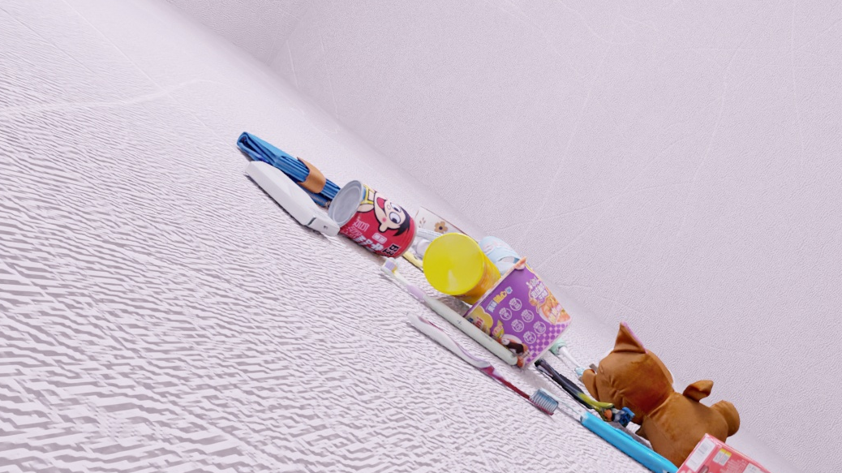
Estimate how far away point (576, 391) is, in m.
0.926
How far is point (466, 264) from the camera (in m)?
0.908
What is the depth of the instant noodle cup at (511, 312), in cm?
88.9
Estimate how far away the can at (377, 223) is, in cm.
90.8
